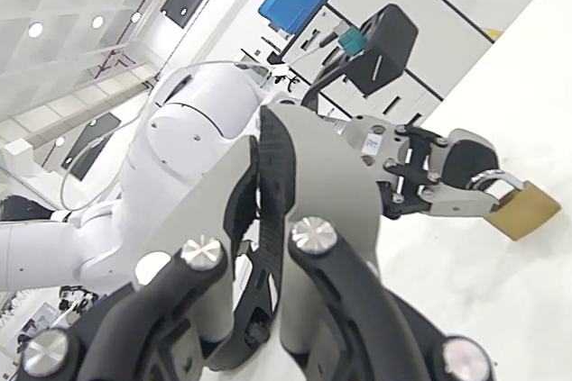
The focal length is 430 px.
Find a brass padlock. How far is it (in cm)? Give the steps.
Location: (524, 213)
Opposite edges: (501, 230), (534, 184)
Span in the image = √((534 − 501)² + (230 − 184)²) = 57 px
Actual span ≈ 4.3 cm
Distance = focal length × actual span / span in the image = 430 × 4.3 / 57 = 32.4 cm
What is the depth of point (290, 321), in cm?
9.3
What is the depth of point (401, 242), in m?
0.48
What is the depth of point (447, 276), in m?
0.38
